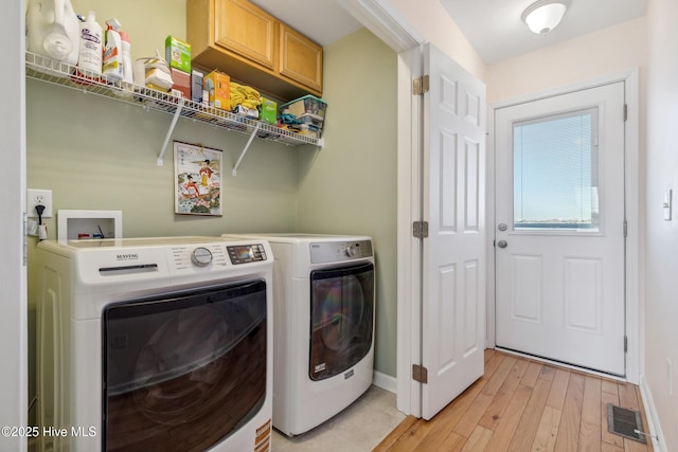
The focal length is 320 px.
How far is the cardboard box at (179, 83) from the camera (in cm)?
161.4
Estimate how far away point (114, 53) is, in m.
1.37
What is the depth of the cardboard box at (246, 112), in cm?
184.9
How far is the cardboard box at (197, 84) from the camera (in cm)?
168.8
